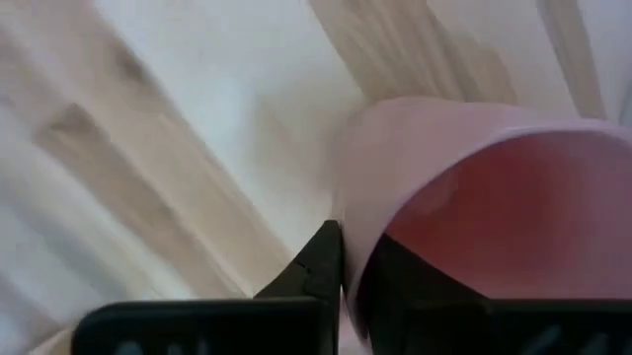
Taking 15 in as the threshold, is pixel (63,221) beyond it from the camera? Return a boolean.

false

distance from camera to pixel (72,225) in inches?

7.8

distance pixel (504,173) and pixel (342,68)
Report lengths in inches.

3.5

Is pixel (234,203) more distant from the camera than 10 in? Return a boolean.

false

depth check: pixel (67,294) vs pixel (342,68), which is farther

pixel (67,294)

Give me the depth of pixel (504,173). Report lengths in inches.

5.4

